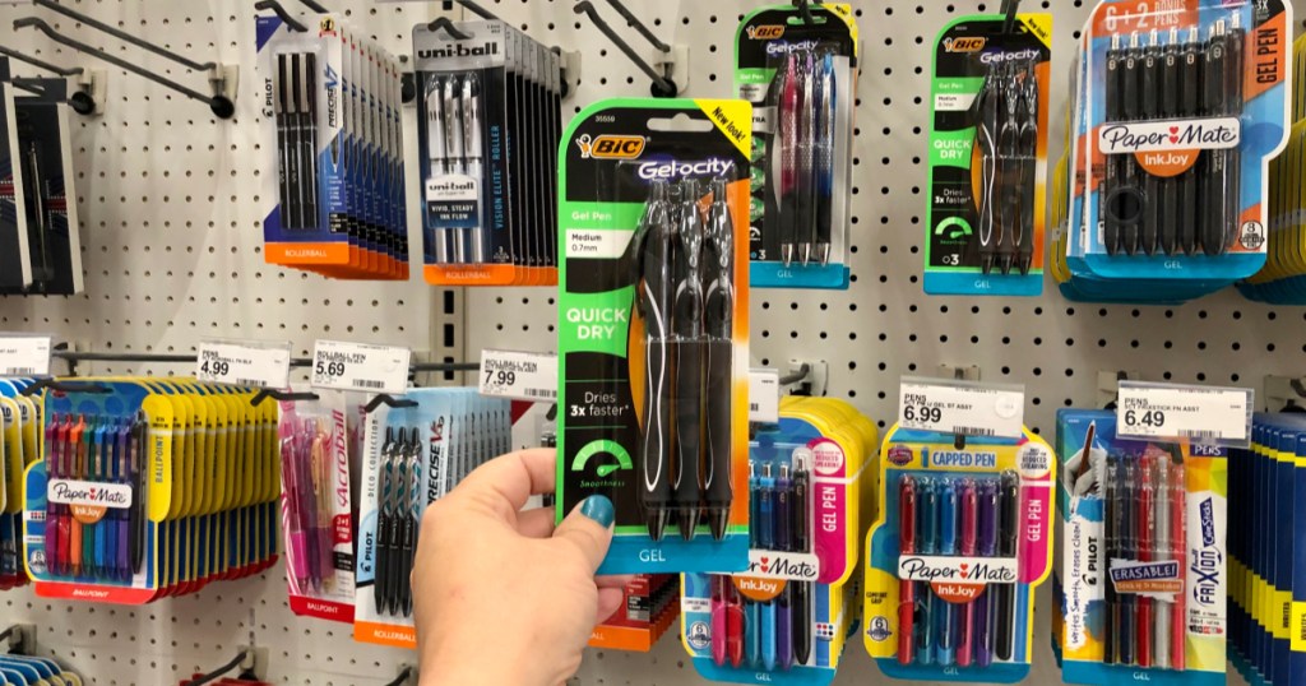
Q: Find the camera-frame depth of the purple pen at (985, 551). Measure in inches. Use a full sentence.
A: The purple pen at (985, 551) sits 32.8 inches from the camera.
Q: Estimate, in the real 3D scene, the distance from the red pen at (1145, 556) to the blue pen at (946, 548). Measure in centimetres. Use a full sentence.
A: The distance of the red pen at (1145, 556) from the blue pen at (946, 548) is about 14.1 centimetres.
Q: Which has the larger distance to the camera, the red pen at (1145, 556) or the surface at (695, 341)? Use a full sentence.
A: Of the red pen at (1145, 556) and the surface at (695, 341), the more distant from the viewpoint is the red pen at (1145, 556).
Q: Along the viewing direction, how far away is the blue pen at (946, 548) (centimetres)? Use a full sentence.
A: From where the picture was taken, the blue pen at (946, 548) is about 83.9 centimetres away.
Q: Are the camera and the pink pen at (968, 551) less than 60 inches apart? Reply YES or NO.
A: YES.
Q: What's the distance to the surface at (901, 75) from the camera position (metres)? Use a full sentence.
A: The camera sees the surface at (901, 75) at a depth of 1.028 metres.
